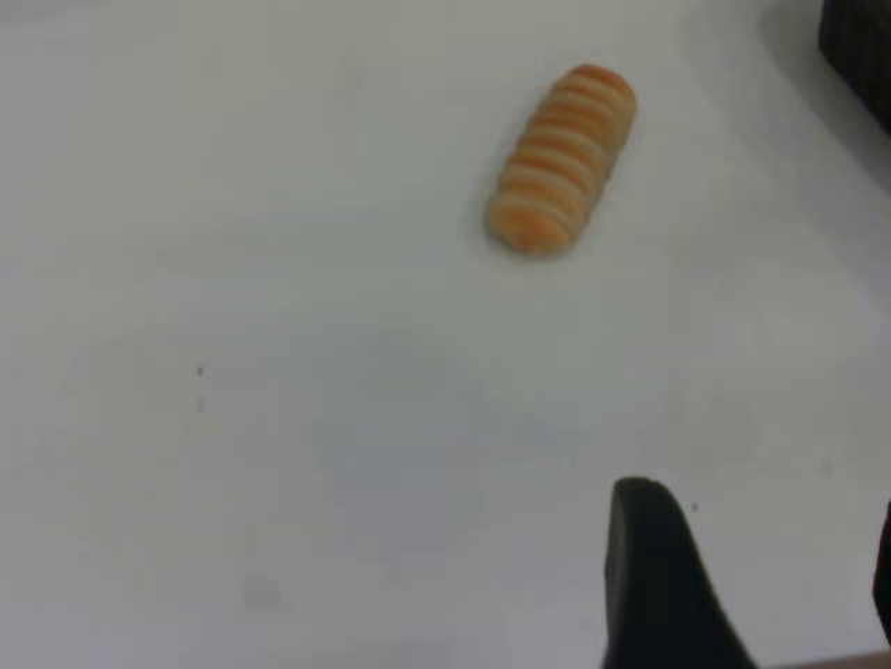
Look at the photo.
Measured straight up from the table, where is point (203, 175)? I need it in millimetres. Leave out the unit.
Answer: 0
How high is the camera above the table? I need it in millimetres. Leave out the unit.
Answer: 469
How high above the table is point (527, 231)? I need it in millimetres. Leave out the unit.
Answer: 25
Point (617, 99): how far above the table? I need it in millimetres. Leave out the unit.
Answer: 38
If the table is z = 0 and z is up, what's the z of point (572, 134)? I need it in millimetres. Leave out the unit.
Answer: 39
